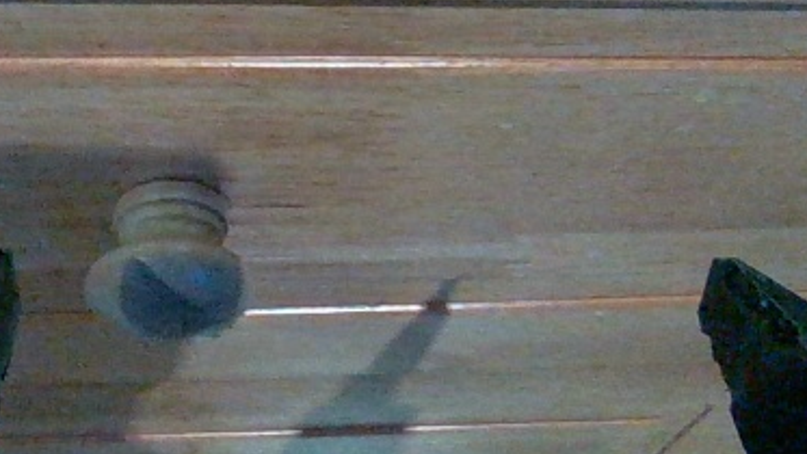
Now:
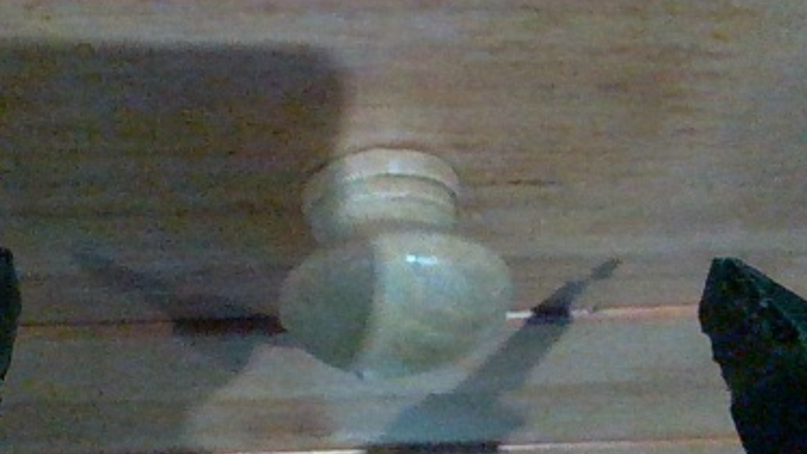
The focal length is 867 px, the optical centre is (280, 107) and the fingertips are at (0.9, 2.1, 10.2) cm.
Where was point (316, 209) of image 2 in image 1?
[120, 223]
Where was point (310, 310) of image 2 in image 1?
[107, 297]
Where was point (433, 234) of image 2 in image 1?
[187, 240]
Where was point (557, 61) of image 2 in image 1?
[276, 120]
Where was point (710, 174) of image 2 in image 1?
[417, 199]
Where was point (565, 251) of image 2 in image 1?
[330, 257]
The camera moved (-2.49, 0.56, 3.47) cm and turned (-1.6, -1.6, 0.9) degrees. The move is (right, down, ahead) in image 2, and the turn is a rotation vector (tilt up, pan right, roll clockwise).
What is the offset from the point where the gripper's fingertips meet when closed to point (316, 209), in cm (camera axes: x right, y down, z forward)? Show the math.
Same point in image 1: (120, 223)
Lens distortion: small
Corrected for the turn = (120, 223) rotated by (1.6, 1.6, -0.9) degrees = (147, 200)
Disparity in x = 147 − 316 = -169 px
Pixels from centre = 147 − 280 = -133 px
Depth = (focal length × move right − pixels from centre × move ahead) / disparity = (867 × (-2.49) − (-133) × 3.47) / (-169) = (-2158.83 − (-461.51)) / (-169) = -1697.32 / (-169) = 10.0 cm
Right of the camera = (x − centre x) × depth / focal length = (316 − 280) × 10.0 / 867 = 0.4 cm
Down from the camera = (y − centre y) × depth / focal length = (209 − 107) × 10.0 / 867 = 1.2 cm
From the fingertips = (right, down, depth) − fingertips = (0.4, 1.2, 10.0) − (0.9, 2.1, 10.2) = (-0.5, -0.9, -0.2) cm
Between the fingers? yes
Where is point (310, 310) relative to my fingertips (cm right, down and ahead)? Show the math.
Same point in image 1: (107, 297)
Lens distortion: small
Corrected for the turn = (107, 297) rotated by (1.6, 1.6, -0.9) degrees = (136, 273)
Disparity in x = 136 − 310 = -174 px
Pixels from centre = 136 − 280 = -144 px
Depth = (focal length × move right − pixels from centre × move ahead) / disparity = (867 × (-2.49) − (-144) × 3.47) / (-174) = (-2158.83 − (-499.68)) / (-174) = -1659.15 / (-174) = 9.5 cm
Right of the camera = (x − centre x) × depth / focal length = (310 − 280) × 9.5 / 867 = 0.3 cm
Down from the camera = (y − centre y) × depth / focal length = (310 − 107) × 9.5 / 867 = 2.2 cm
From the fingertips = (right, down, depth) − fingertips = (0.3, 2.2, 9.5) − (0.9, 2.1, 10.2) = (-0.6, 0.1, -0.7) cm
Between the fingers? yes
